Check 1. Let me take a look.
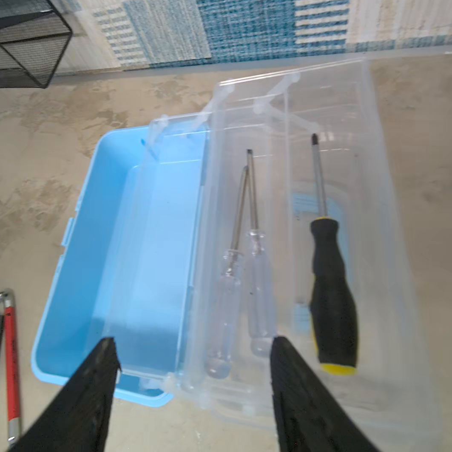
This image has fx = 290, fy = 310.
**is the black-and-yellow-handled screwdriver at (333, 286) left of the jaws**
no

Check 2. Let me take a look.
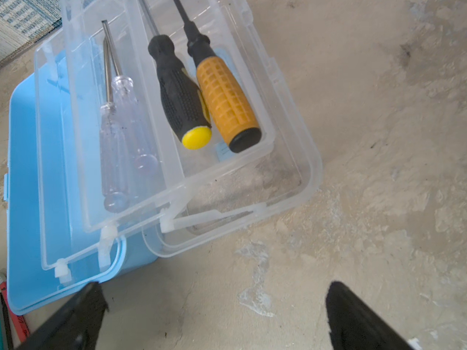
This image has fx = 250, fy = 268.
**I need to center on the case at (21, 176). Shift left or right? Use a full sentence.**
From the hand's current position, the case at (21, 176) is to the left.

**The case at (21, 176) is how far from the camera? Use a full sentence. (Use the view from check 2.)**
The camera is separated from the case at (21, 176) by 12.1 in.

